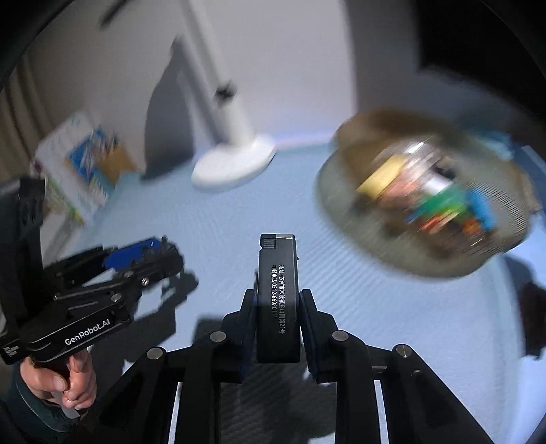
**in the picture how much farther away pixel 157,116 is than pixel 374,291
In mm, please. A rough figure will do.**
228 mm.

**If I'm looking through this camera, how far away is pixel 363,301, in mm? A rough figure will do.**
165 mm.

**distance from camera to pixel 291,97, in mm? A rough figure will do.**
344 mm.

**Give me the depth of pixel 173,370. In mm, please. A rough figure will do.**
63 mm.

